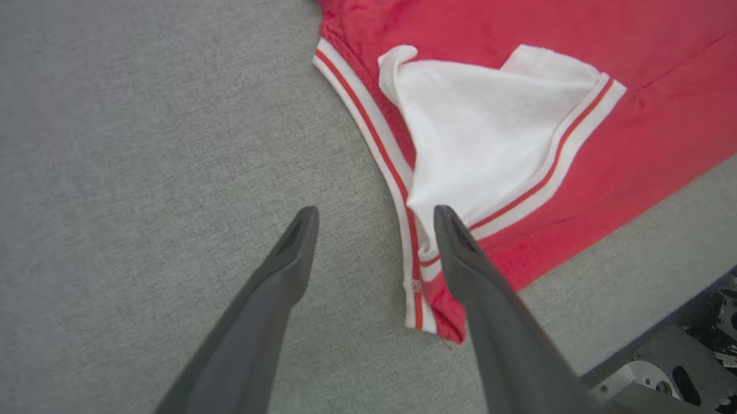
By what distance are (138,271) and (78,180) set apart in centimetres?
6.3

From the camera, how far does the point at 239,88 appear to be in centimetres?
16.0

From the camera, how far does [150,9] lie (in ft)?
0.543

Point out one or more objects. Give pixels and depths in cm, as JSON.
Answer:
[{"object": "garment", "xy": [638, 50], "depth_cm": 18.3}]

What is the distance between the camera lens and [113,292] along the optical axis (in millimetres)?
144

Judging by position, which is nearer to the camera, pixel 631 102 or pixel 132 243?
pixel 132 243

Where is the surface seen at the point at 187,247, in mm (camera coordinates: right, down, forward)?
(-94, 21, 149)

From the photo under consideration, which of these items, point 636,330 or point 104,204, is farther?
point 636,330

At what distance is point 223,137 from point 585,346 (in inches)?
9.48

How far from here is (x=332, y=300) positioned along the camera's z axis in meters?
0.154

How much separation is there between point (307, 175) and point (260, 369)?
0.108 meters

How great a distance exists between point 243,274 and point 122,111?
0.117 m

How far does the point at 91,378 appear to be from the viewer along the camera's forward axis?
13.9 cm

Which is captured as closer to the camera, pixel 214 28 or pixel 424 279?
pixel 424 279

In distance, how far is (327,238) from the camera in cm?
15.5

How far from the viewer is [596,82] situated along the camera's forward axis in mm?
154

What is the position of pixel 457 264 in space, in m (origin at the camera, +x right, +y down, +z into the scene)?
(0.025, 0.016, 0.081)

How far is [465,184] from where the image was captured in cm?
14.9
